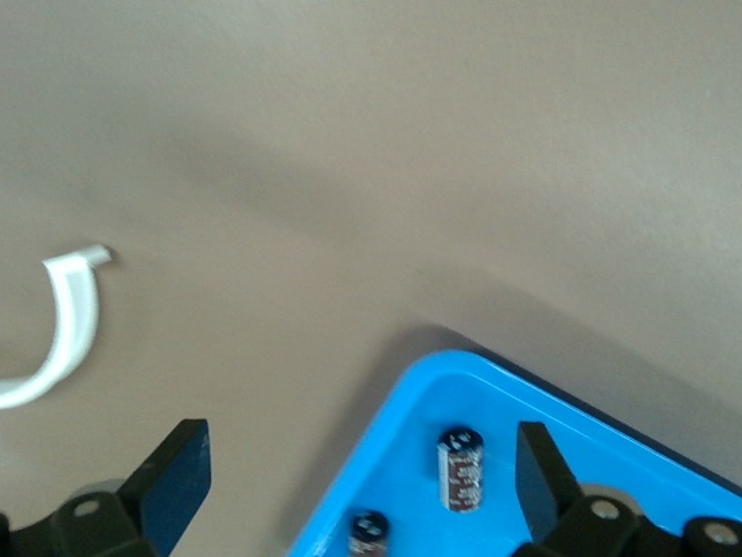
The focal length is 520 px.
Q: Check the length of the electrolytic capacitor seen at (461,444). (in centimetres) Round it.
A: 5 centimetres
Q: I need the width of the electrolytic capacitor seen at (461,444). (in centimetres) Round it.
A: 3 centimetres
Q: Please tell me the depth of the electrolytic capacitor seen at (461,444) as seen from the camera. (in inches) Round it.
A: 13 inches
